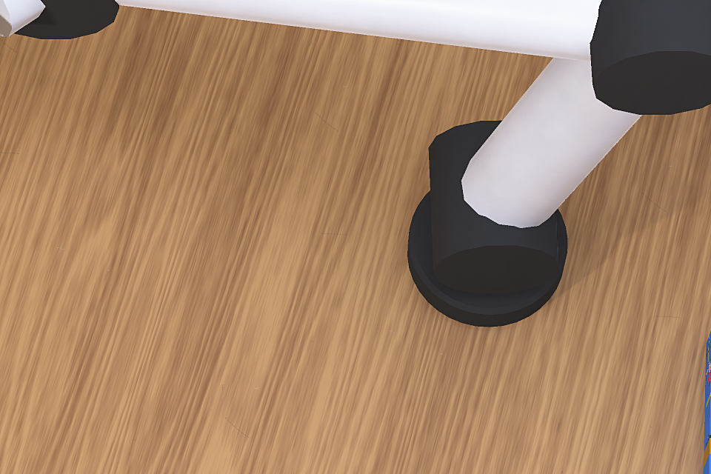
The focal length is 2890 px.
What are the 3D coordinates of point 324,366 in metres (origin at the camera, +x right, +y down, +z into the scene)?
(-0.025, 0.106, 2.356)

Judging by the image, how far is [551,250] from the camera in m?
2.27

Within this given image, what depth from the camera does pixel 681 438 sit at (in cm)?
233.8

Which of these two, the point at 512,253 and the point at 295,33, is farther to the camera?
the point at 295,33

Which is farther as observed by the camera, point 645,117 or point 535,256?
point 645,117

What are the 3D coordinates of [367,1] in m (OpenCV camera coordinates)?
(0.009, -0.168, 2.053)

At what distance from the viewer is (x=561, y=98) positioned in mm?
2092

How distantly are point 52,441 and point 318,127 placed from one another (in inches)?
13.96

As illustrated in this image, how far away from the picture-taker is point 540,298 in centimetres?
235.1

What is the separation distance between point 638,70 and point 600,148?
16.3 centimetres

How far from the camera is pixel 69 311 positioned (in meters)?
2.37

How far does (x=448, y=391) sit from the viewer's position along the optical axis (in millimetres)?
2350

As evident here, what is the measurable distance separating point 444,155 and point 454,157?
13mm

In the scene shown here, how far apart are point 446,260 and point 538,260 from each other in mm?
73

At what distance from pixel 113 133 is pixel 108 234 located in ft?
0.30

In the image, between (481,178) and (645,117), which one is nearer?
(481,178)

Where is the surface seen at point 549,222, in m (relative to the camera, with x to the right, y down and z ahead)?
(0.153, -0.011, 2.278)

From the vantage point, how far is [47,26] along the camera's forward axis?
2180 mm

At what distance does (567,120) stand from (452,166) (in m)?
0.20

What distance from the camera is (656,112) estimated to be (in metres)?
2.04

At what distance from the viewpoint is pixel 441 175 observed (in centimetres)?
229.3
